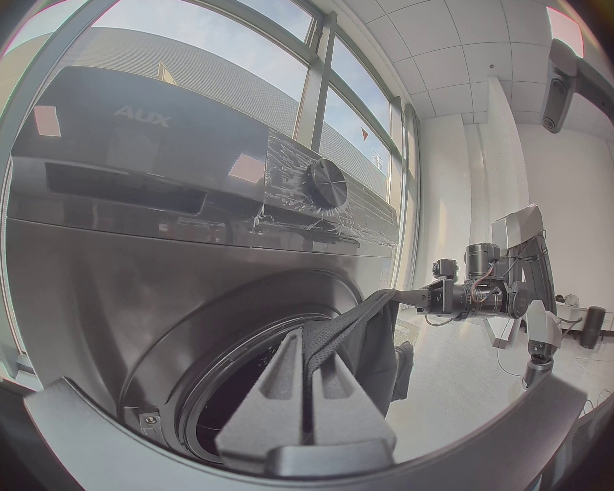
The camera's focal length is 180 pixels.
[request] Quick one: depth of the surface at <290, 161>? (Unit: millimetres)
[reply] 168
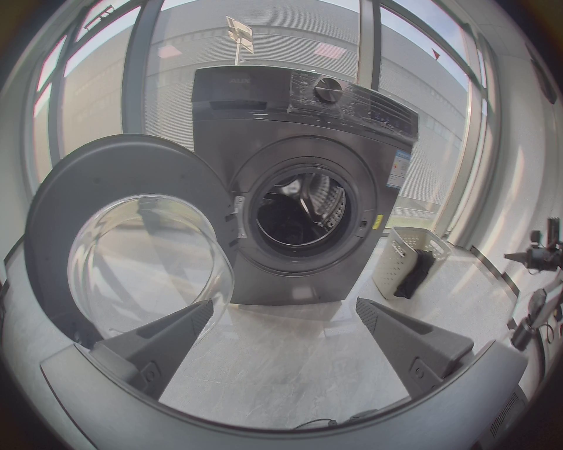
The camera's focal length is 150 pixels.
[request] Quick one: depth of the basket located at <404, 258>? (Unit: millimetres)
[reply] 592
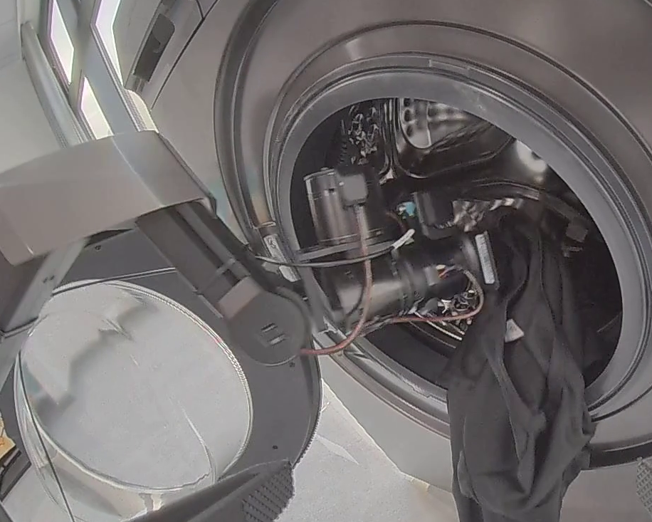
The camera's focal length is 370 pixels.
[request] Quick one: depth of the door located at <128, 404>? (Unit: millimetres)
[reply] 424
